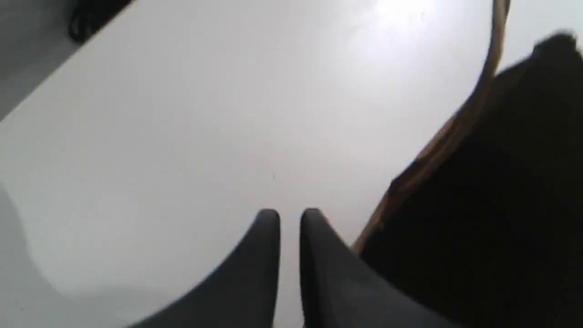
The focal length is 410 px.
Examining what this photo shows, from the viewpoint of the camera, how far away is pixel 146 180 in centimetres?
47.2

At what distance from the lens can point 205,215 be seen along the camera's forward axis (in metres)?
0.456

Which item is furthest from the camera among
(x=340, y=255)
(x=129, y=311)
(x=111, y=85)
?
(x=111, y=85)

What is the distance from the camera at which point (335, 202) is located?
0.467 m

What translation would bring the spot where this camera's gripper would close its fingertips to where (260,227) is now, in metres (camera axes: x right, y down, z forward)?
(-0.008, -0.007, -0.016)

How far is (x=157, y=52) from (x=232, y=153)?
186 millimetres

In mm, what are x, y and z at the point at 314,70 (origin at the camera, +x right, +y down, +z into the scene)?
(37, -94, 552)

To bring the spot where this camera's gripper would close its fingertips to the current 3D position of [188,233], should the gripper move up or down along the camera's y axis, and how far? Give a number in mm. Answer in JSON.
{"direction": "down", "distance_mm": 71}

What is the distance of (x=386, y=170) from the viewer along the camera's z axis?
487 mm

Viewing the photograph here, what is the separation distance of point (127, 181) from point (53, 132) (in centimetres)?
11.4

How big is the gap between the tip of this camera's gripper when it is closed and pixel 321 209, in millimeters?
347

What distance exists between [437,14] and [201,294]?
61.8cm

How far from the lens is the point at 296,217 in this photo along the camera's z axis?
0.457m

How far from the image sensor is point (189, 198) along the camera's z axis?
464mm

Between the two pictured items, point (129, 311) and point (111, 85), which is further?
point (111, 85)

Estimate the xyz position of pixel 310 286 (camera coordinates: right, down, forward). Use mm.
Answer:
(6, 35, 99)

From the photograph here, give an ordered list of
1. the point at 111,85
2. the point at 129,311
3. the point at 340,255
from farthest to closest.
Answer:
the point at 111,85 → the point at 129,311 → the point at 340,255

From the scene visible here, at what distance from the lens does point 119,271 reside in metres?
0.427

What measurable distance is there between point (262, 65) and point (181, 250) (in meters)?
0.259

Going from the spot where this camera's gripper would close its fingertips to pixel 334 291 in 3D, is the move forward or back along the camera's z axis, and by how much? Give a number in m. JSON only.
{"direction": "back", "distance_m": 0.048}

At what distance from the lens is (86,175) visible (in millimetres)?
473

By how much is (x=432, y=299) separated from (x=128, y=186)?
1.128 ft

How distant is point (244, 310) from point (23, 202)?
0.485 metres

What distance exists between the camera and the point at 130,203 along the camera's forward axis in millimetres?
460

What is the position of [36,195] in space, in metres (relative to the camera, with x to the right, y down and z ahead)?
(-0.279, 0.061, 0.461)

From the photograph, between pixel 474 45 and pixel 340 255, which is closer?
pixel 340 255

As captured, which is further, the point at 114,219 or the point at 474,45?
the point at 474,45
